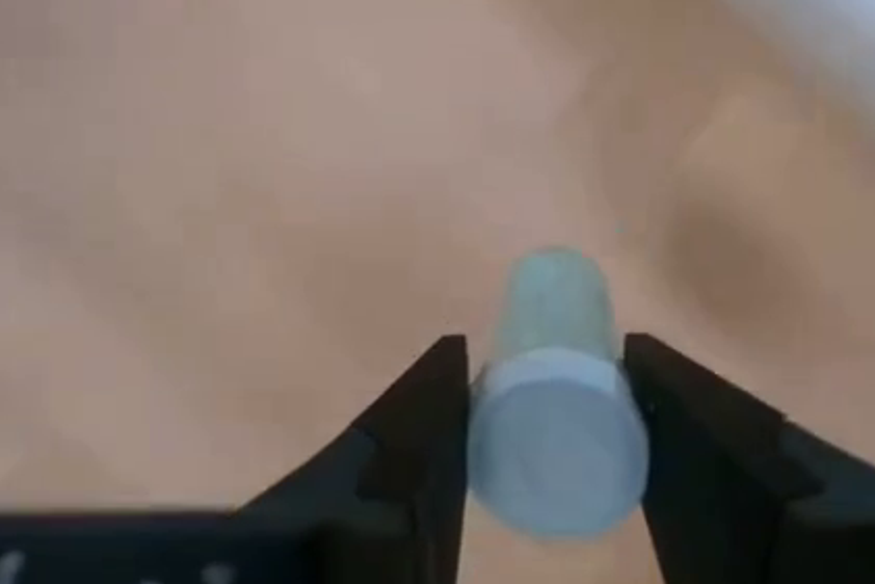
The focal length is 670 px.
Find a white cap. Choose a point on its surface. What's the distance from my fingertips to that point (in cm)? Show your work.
Where the fingertips would meet: pixel (552, 382), depth ≈ 10.9 cm
White cap: pixel (560, 437), depth ≈ 8.6 cm
Forward = object depth - fingertip depth = 8.6 - 10.9 = -2.3 cm
Right of the fingertips ≈ -0.1 cm
Down from the fingertips ≈ 0.3 cm
Straight-line distance = sqrt(forward^2 + right^2 + down^2) = sqrt((-2.3)^2 + (-0.1)^2 + 0.3^2) = 2.3 cm
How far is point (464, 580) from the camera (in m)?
0.268
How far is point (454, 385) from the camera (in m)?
0.092
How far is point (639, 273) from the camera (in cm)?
26.9
